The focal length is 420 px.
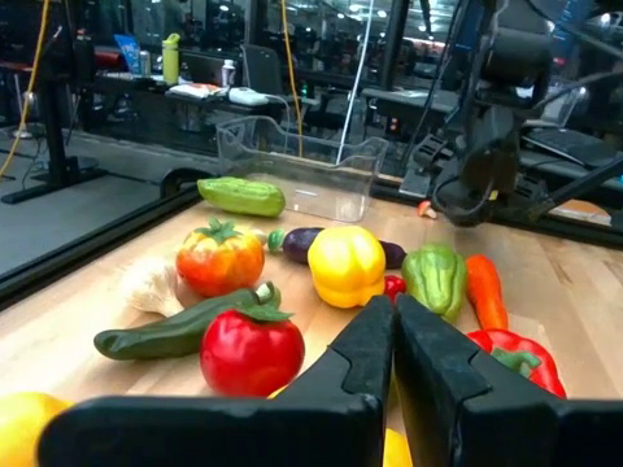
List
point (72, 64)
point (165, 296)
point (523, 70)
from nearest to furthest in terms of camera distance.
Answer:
point (165, 296) → point (523, 70) → point (72, 64)

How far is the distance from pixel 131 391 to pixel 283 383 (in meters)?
0.109

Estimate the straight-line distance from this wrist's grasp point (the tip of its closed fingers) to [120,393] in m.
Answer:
0.266

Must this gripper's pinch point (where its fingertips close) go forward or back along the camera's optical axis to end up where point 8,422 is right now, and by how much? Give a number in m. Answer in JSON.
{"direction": "forward", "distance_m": 0.121}

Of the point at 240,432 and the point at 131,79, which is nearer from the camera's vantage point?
the point at 240,432

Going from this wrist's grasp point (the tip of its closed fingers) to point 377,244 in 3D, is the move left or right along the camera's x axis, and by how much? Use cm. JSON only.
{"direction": "right", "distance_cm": 4.6}

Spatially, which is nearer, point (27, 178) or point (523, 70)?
point (523, 70)

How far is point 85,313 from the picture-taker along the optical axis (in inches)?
15.11

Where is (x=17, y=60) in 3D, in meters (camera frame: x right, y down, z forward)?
(-1.350, -0.801, 2.084)

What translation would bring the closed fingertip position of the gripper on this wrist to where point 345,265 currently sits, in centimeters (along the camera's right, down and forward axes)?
(1.2, 1.0, 29.2)

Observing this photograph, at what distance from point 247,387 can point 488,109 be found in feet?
1.216

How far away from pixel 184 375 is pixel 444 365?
30.0cm

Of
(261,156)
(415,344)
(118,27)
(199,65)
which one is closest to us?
(415,344)

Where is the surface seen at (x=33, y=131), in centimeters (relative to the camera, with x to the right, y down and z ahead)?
(-211.5, -77.9, 342.8)

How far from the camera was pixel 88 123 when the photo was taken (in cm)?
380.4

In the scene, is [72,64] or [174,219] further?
[72,64]

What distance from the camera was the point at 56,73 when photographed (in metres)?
2.080

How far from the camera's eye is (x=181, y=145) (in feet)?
12.016

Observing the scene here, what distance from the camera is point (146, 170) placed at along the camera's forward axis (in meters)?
3.470

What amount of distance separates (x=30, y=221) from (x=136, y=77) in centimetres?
101.1

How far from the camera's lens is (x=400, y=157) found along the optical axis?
930 mm

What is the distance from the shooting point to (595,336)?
0.423 metres

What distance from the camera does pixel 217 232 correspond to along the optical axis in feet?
1.363

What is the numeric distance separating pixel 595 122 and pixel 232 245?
13.671ft

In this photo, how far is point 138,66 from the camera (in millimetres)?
2283

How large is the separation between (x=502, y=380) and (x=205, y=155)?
377.7cm

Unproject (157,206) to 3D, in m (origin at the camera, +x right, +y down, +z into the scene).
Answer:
(-0.203, -0.035, 0.583)
